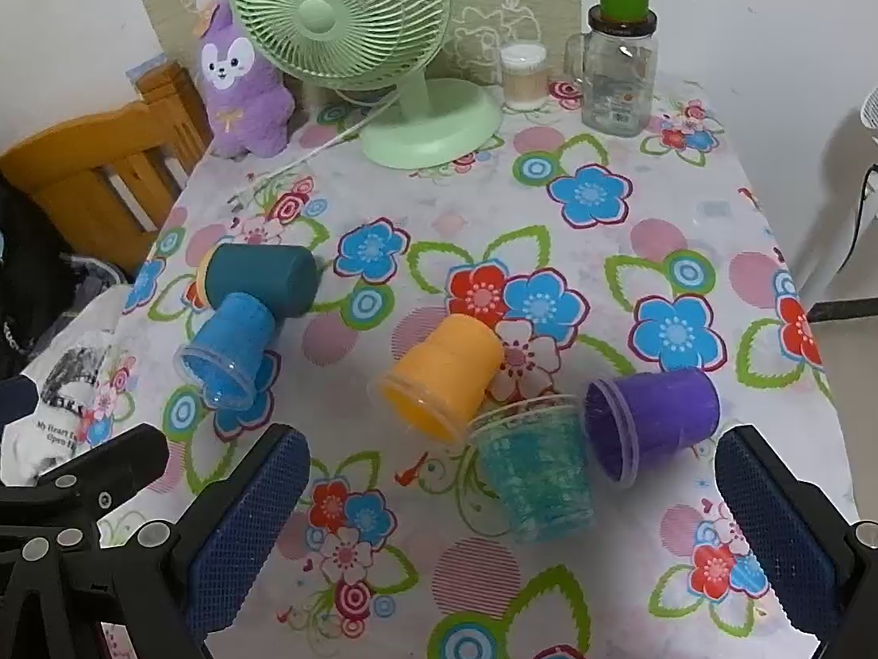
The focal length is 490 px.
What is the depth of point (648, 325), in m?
0.386
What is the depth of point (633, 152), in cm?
51.7
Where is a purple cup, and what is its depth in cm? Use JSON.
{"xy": [641, 418], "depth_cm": 26.7}
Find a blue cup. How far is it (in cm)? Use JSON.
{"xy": [221, 357], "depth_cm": 32.0}
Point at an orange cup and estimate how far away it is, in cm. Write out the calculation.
Pixel: (437, 383)
Opposite edges: (407, 352), (484, 395)
Apparent span = √((484 - 407)² + (395 - 352)²) = 88 px
True span ≈ 5.8 cm
Distance = focal length · true span / apparent span = 490 · 5.8 / 88 = 32.3 cm
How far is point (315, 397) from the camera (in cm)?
36.9
